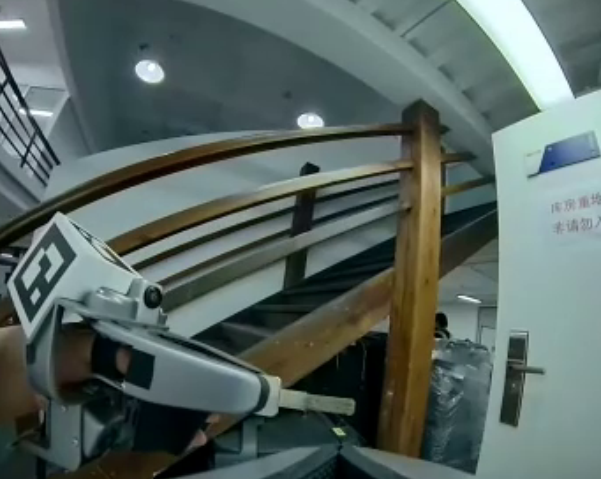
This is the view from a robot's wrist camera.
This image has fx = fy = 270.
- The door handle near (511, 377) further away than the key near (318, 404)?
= Yes.
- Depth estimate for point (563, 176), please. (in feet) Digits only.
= 2.3
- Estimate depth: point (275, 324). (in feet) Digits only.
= 5.5
